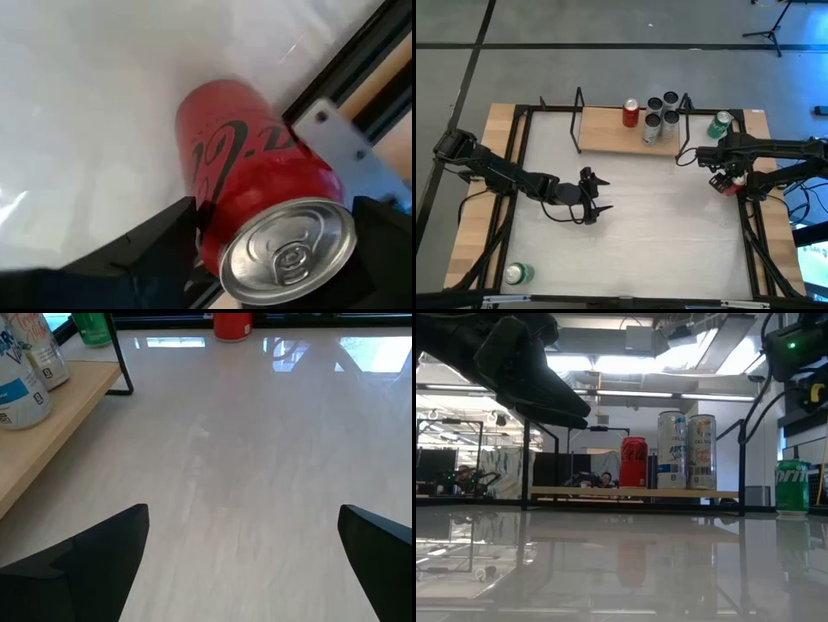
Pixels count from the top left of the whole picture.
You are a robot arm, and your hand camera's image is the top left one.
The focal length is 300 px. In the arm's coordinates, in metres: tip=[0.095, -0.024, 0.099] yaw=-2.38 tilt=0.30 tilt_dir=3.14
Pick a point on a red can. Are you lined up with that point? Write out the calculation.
Red can: at (249, 182)
Going straight down, the gripper lands at: (228, 104)
Gap right in the image ≈ -0.012 m (measured parallel to the ground, though from here the point appears right of the landing spot)
Gap up in the image ≈ 0.017 m (measured parallel to the ground, though from here the point appears below the landing spot)
Image right, in the arm's axes = (cos(yaw), sin(yaw)) = (cos(-2.38), sin(-2.38)) = (-0.724, -0.690)
Image up, in the arm's axes = (-sin(yaw), cos(yaw)) = (0.690, -0.724)
Move = gap right · image right + gap up · image up = -0.012 · (-0.724, -0.690) + 0.017 · (0.690, -0.724) = (0.020, -0.004) m
Goal = tip + move = (0.095, -0.024) + (0.020, -0.004) = (0.115, -0.028) m
Distance to move = √(0.020² + (-0.004)²) = 0.02040 m
Lined up (within 0.02 m)? 0.02040 ≥ 0.02, so no
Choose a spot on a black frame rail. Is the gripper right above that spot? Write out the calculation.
Black frame rail: at (344, 76)
Going straight down, the gripper lands at: (228, 104)
Gap right in the image ≈ 0.080 m
Gap up in the image ≈ 0.017 m
Image right, in the arm's axes = (cos(yaw), sin(yaw)) = (cos(-2.38), sin(-2.38)) = (-0.724, -0.690)
Image up, in the arm's axes = (-sin(yaw), cos(yaw)) = (0.690, -0.724)
Move = gap right · image right + gap up · image up = 0.080 · (-0.724, -0.690) + 0.017 · (0.690, -0.724) = (-0.046, -0.068) m
Goal = tip + move = (0.095, -0.024) + (-0.046, -0.068) = (0.049, -0.092) m
Distance to move = √((-0.046)² + (-0.068)²) = 0.082 m
Lined up (within 0.02 m)? 0.082 ≥ 0.02, so no
